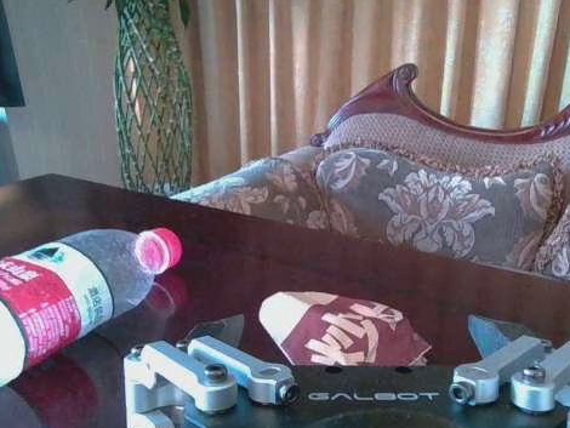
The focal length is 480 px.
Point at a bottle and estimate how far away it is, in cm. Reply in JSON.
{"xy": [43, 296], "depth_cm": 25.1}
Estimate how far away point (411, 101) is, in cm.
156.4
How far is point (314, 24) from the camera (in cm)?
218.9
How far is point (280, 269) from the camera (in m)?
0.383
